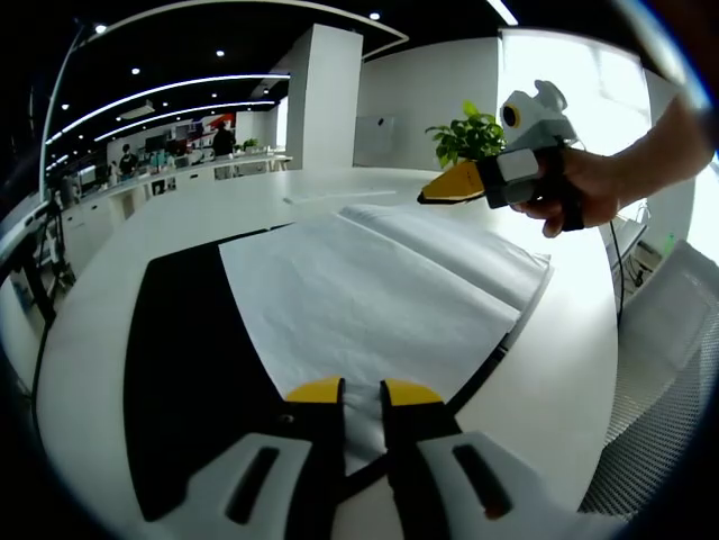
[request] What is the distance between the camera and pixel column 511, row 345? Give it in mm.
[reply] 151
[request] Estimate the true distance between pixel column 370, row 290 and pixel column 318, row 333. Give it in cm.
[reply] 6.1
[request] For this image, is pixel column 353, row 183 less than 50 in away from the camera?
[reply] Yes
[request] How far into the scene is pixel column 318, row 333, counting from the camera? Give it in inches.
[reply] 6.1
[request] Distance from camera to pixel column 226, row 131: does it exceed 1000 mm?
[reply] Yes
